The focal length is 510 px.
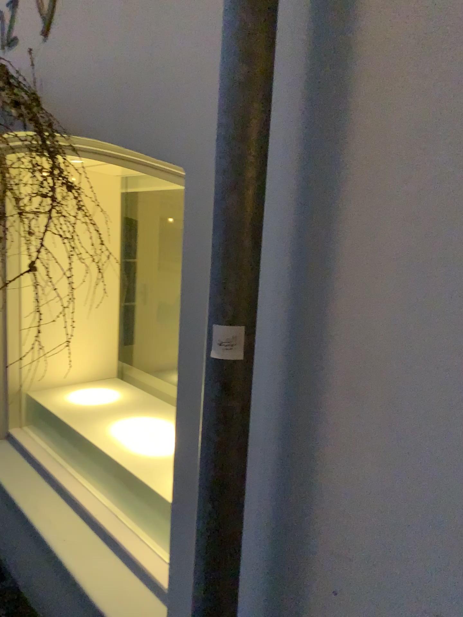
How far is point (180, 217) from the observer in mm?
1046

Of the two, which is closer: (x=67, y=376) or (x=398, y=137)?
(x=398, y=137)

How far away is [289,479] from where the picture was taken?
85 cm

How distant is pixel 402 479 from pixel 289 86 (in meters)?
0.62

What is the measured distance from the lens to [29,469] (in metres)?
2.07

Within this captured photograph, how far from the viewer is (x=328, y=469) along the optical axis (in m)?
0.79

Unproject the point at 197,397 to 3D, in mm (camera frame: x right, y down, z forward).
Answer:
(-68, 198, 1054)

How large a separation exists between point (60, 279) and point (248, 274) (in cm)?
86

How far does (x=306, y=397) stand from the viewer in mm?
823

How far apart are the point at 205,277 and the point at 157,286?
1.59 metres

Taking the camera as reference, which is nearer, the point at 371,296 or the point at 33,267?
the point at 371,296

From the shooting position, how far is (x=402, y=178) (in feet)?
2.22

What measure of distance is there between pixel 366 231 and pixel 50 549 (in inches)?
61.3

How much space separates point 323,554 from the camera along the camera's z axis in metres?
0.81

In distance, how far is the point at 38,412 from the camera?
2332 mm

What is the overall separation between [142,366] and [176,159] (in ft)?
5.50

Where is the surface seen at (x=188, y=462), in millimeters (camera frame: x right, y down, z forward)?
(-89, 338, 1072)

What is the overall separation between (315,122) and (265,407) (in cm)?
48

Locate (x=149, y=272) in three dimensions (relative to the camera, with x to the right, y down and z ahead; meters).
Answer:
(-0.42, -0.15, 2.64)

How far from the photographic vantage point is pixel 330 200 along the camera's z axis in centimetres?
77

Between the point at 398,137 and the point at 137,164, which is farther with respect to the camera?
the point at 137,164

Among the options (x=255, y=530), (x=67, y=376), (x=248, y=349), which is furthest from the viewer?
(x=67, y=376)

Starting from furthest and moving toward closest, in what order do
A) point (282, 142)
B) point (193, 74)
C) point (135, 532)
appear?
point (135, 532) > point (193, 74) > point (282, 142)
